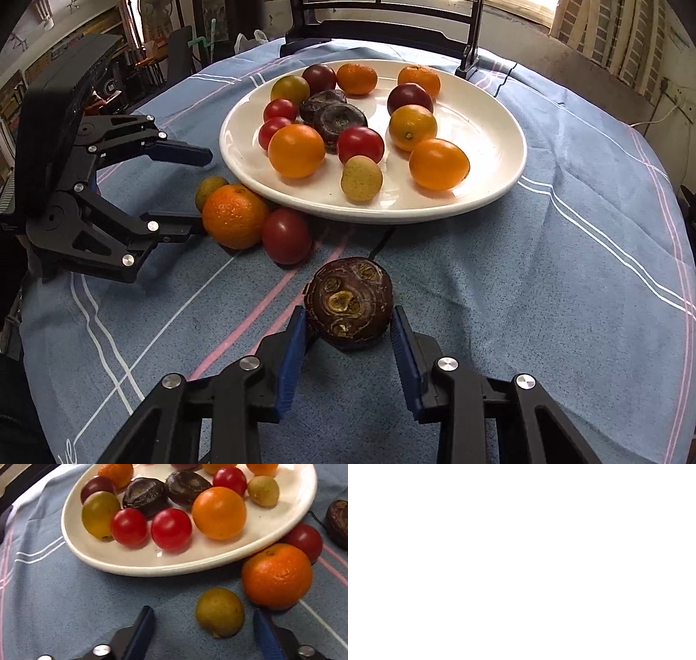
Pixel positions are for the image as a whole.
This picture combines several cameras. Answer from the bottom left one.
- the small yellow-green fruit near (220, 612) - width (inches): 1.2
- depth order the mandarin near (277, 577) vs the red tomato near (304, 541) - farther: red tomato
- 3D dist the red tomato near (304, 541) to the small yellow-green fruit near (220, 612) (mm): 71
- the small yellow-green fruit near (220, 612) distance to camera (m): 0.107
